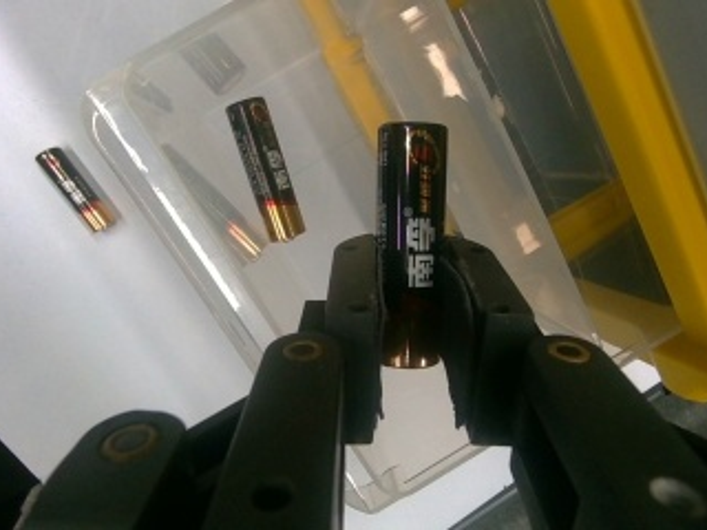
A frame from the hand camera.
[INFO] the black-and-gold AA battery at <248, 115> aperture needed (centimetres): 1.3
[INFO] distance camera to the black-and-gold AA battery at <248, 115> (centimetres): 16.0
[INFO] the black-and-gold AA battery at <248, 115> estimated length (centimetres): 4.9
